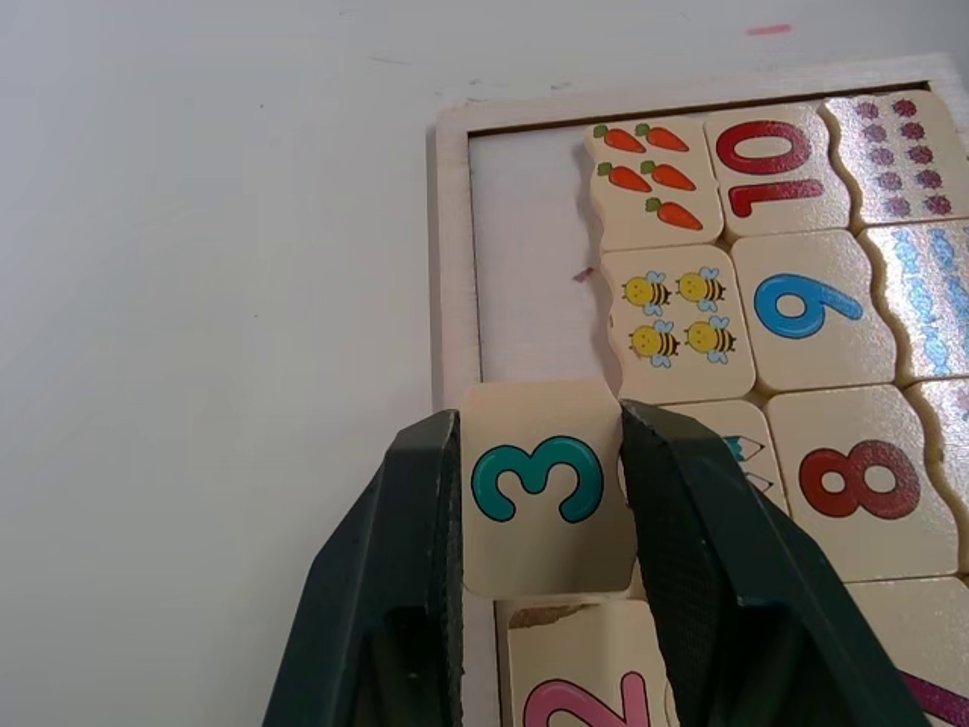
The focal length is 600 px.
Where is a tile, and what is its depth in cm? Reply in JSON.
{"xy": [819, 333], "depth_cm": 12.2}
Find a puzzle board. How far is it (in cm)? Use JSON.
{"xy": [539, 318], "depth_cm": 13.1}
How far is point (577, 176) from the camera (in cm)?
14.5
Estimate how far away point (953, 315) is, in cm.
12.0
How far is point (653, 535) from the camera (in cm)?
8.3
